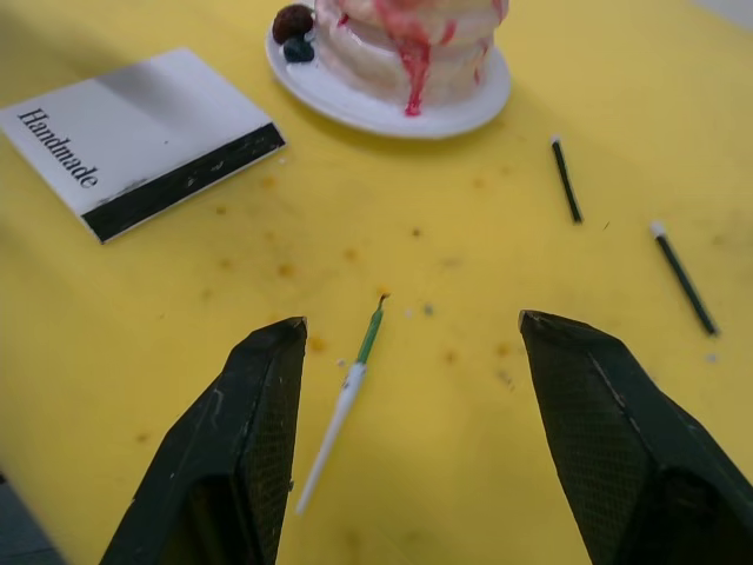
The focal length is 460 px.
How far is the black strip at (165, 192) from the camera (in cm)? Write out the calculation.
Real span ≈ 8.1 cm
Endpoints: (92, 229), (279, 135)
Span in the image = √((279 - 92)² + (229 - 135)²) = 209 px
Depth = focal length × real span / span in the image = 460 × 8.1 / 209 = 17.8 cm
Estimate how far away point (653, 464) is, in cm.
6.0
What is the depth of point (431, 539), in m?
0.128
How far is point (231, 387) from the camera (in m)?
0.073
